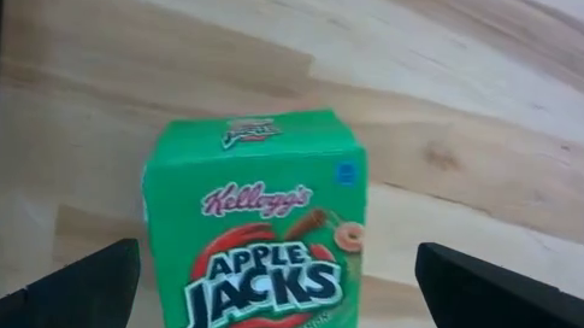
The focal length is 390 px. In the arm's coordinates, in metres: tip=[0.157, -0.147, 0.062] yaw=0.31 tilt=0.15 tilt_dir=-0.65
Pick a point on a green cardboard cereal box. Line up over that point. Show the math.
Green cardboard cereal box: at (255, 185)
Spot straight below the gripper: (269, 213)
Gap right in the picture ≈ -0.005 m
Gap up in the picture ≈ 0.010 m
Picture right, in the arm's axes = (cos(yaw), sin(yaw)) = (cos(0.31), sin(0.31)) = (0.952, 0.305)
Picture up, in the arm's axes = (-sin(yaw), cos(yaw)) = (-0.305, 0.952)
Move = gap right · picture right + gap up · picture up = -0.005 · (0.952, 0.305) + 0.010 · (-0.305, 0.952) = (-0.008, 0.008) m
Goal = tip + move = (0.157, -0.147) + (-0.008, 0.008) = (0.149, -0.139) m
Length of the move = √((-0.008)² + 0.008²) = 0.011 m
Lined up before the move (within 0.02 m)? 0.011 < 0.02, so yes
